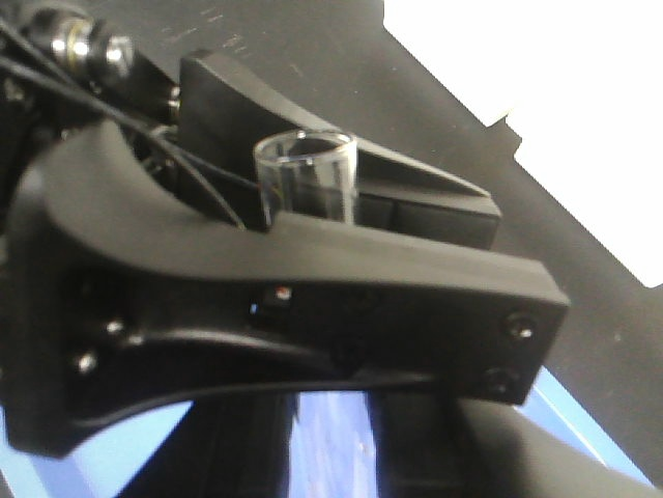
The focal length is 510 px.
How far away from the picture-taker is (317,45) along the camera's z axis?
43.5 cm

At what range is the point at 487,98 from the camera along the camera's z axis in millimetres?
375

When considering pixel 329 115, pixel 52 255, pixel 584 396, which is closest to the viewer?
pixel 52 255

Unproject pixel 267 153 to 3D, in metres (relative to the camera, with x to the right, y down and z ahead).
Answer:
(-0.013, -0.017, 0.108)

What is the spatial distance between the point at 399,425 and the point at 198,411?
3.2 cm

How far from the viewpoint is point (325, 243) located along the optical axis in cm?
7.6

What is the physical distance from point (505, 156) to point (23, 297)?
372 mm

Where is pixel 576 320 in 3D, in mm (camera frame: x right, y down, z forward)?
(171, 60, 359)

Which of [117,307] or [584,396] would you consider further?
[584,396]

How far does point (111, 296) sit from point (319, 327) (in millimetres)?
28

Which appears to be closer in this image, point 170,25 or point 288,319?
point 288,319

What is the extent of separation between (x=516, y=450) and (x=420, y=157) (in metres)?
0.35

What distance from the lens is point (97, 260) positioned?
65 mm

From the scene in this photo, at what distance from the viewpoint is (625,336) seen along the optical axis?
1.163ft

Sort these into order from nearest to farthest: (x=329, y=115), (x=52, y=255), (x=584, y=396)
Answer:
(x=52, y=255) → (x=584, y=396) → (x=329, y=115)

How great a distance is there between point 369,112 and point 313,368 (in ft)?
1.19

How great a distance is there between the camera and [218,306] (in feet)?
0.23

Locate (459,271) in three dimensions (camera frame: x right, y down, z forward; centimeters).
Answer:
(1.9, 0.6, 7.4)

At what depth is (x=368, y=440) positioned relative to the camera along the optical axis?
0.10 m

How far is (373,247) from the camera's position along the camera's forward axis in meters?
0.08

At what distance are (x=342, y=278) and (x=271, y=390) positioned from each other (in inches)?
0.84

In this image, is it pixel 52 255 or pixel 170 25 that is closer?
pixel 52 255

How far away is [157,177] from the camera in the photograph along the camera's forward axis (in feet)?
0.41
